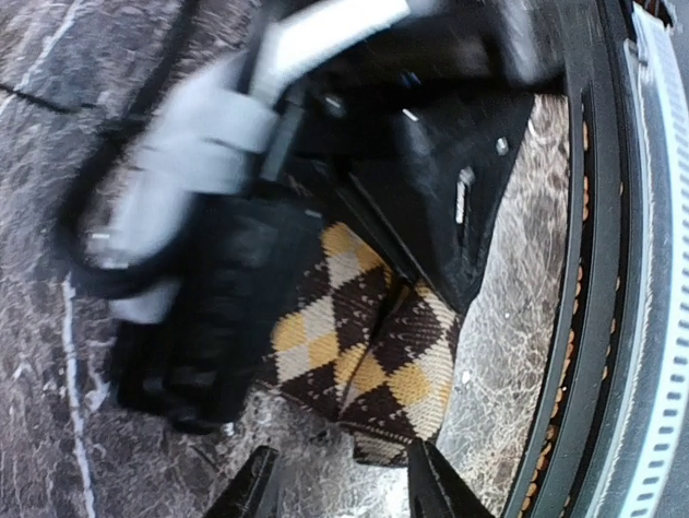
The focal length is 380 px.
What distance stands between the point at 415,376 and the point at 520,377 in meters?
0.072

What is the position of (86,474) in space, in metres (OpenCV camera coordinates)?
(-0.127, 0.107, 0.133)

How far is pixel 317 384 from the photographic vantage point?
5.33 inches

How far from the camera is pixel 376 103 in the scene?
0.245ft

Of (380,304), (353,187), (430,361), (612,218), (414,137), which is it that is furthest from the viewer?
(612,218)

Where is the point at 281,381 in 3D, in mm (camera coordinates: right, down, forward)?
(-24, 46, 135)

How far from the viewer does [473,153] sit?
3.49 inches

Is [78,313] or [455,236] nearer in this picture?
[455,236]

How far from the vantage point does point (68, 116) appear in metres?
0.160

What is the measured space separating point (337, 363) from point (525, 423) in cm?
9.9

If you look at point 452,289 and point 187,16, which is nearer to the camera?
point 452,289

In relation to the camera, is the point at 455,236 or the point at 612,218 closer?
the point at 455,236

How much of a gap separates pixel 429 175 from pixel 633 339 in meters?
0.176

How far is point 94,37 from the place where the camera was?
169mm

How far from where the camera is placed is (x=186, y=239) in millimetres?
52

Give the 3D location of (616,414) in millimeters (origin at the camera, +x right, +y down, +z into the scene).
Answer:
(149, 84, 155)

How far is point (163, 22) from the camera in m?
0.173

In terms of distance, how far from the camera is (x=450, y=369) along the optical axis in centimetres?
12.2

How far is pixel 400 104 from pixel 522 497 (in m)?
0.186

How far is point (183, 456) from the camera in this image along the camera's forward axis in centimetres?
14.0

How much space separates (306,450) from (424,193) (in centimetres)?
12.0

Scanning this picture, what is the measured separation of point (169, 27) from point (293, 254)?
0.194 m

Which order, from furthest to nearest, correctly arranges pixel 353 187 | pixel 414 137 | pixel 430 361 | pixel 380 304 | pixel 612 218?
pixel 612 218 → pixel 380 304 → pixel 430 361 → pixel 353 187 → pixel 414 137
